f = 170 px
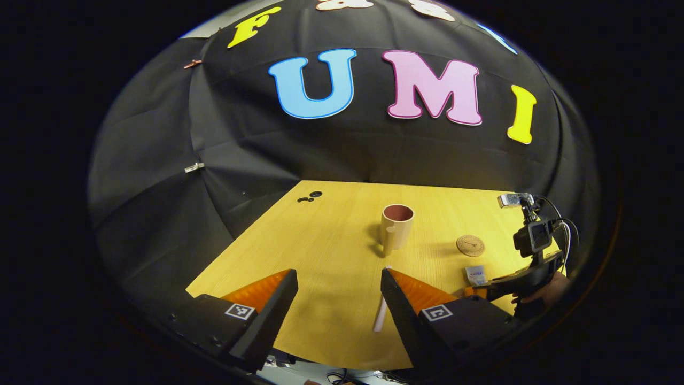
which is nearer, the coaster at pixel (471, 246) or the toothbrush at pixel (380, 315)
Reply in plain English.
The toothbrush is the nearer one.
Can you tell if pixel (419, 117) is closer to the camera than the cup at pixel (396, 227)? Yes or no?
No
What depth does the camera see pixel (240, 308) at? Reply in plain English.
2.5 inches or so.
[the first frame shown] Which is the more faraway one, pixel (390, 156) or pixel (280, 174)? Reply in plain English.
My answer is pixel (280, 174).
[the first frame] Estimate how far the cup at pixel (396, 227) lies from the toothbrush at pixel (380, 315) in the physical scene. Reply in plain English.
roughly 8.4 inches
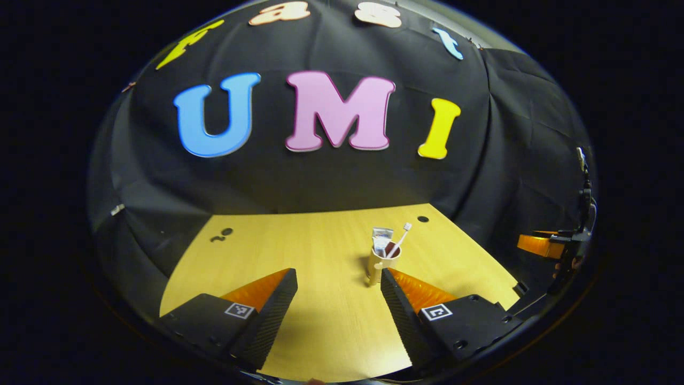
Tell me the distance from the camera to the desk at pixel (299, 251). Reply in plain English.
20.4 inches from the camera.
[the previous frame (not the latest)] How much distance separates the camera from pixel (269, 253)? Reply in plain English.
The depth is 15.6 inches.
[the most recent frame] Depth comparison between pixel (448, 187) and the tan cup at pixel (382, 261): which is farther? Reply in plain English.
That would be pixel (448, 187).
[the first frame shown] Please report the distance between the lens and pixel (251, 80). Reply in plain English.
The depth is 17.7 inches.
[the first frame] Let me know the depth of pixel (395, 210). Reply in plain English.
I'd estimate 16.2 inches.
